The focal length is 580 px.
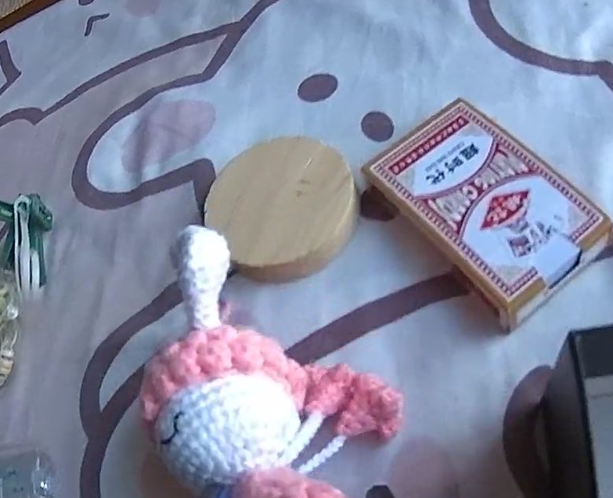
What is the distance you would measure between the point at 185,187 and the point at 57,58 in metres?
0.215

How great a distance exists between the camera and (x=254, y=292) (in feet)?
0.797

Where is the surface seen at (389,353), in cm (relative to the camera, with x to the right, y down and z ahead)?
(3.1, 3.8, 21.3)

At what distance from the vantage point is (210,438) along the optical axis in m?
0.141

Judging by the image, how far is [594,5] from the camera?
0.903ft

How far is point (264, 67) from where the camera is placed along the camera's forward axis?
12.27 inches

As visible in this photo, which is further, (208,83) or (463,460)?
(208,83)

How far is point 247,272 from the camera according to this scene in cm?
24.1

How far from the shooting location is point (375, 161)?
0.782 feet

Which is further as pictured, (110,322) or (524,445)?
(110,322)

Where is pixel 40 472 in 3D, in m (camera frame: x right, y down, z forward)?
(-0.122, 0.097, 0.230)

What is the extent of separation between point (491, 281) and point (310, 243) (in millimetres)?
72

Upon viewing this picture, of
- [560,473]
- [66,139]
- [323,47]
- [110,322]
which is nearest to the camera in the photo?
[560,473]

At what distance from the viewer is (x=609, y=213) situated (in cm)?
21.5

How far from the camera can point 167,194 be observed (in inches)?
11.19

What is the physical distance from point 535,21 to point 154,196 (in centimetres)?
21.8

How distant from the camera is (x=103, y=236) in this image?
287 mm

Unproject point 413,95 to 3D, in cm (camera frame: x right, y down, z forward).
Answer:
(5.1, -7.5, 27.2)

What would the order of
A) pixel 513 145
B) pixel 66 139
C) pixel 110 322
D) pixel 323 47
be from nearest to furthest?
pixel 513 145, pixel 110 322, pixel 323 47, pixel 66 139

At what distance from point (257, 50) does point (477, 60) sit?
12.3 cm

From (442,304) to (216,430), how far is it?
0.109 metres

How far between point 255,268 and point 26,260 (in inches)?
4.98

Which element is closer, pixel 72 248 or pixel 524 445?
pixel 524 445
